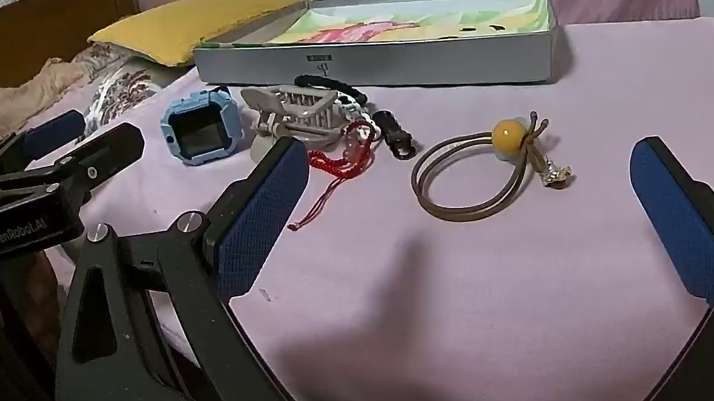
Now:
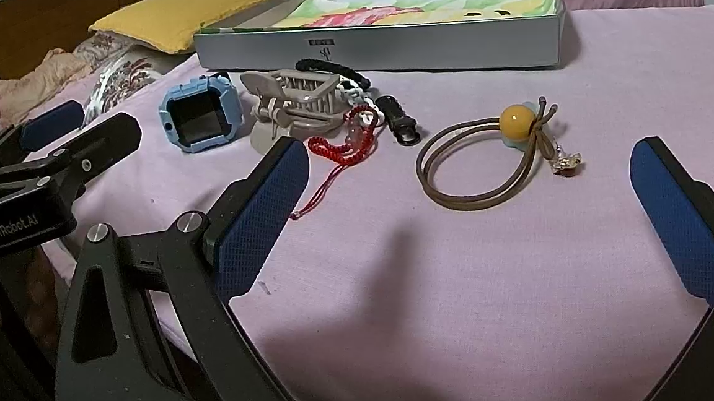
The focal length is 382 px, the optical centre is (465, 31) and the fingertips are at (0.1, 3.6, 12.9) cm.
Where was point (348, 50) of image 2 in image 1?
[345, 66]
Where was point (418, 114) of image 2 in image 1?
[413, 128]
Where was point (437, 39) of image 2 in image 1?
[432, 54]
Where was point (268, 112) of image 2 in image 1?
[267, 126]
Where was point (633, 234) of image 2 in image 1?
[622, 244]
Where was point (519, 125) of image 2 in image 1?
[510, 139]
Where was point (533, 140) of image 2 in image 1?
[524, 153]
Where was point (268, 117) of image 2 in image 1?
[268, 131]
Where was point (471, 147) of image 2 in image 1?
[465, 160]
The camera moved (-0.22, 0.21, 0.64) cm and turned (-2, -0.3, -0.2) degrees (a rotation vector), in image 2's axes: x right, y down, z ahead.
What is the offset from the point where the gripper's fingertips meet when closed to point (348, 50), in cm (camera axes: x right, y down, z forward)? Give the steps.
In image 1: (345, 66)
Lens distortion: small
With the camera's turn undone = (345, 66) rotated by (2, 0.3, 0.2) degrees = (347, 52)
Shift in y = 52 - 50 = 2 px, too small to triangulate
Estimated depth: about 28.2 cm
Right of the camera: about -9.0 cm
Down from the camera: about 1.4 cm
From the fingertips = (right, down, depth) - fingertips = (-9.0, 1.4, 28.2) - (0.1, 3.6, 12.9) = (-9.1, -2.2, 15.3) cm
Between the fingers? no
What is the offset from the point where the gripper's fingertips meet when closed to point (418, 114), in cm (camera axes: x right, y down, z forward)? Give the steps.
In image 1: (413, 128)
Lens distortion: small
With the camera's turn undone = (413, 128) rotated by (2, 0.3, 0.2) degrees = (415, 114)
Shift in x = 415 - 418 = -3 px, too small to triangulate
Estimated depth: about 22.8 cm
Right of the camera = (x - centre x) * depth / focal length = (418 - 465) * 22.8 / 382 = -2.8 cm
Down from the camera = (y - centre y) * depth / focal length = (114 - 31) * 22.8 / 382 = 5.0 cm
From the fingertips = (right, down, depth) - fingertips = (-2.8, 5.0, 22.8) - (0.1, 3.6, 12.9) = (-2.9, 1.4, 9.9) cm
Between the fingers? no
